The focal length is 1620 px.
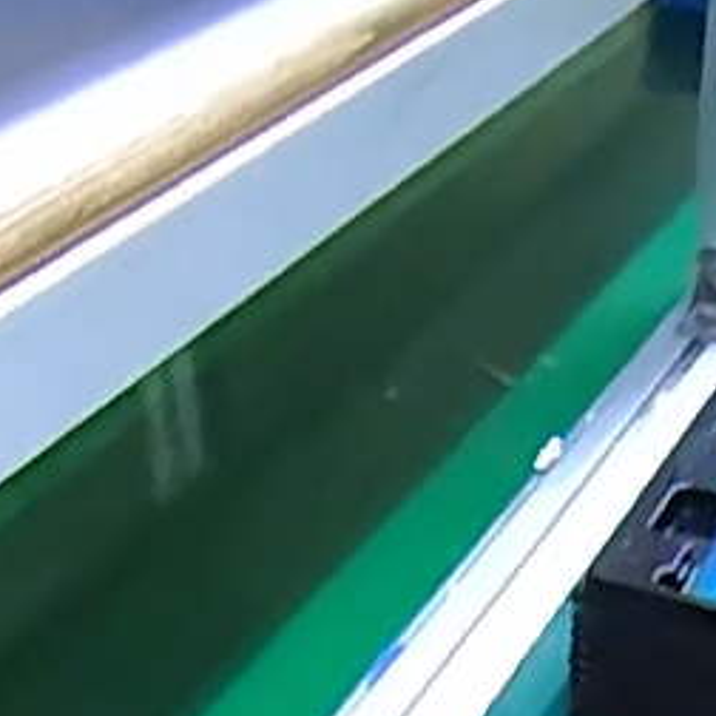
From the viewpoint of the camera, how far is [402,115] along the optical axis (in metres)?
0.731

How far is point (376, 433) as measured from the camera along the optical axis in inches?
29.81

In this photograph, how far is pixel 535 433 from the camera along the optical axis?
75.4 cm

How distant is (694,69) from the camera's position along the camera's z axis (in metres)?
0.767

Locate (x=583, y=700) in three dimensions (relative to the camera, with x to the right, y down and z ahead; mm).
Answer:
(74, 113, 534)

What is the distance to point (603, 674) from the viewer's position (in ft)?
1.728

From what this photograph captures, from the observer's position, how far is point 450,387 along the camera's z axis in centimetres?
73.9

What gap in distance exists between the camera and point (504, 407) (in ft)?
2.444

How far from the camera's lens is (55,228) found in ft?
1.169

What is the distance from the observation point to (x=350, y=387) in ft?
2.478
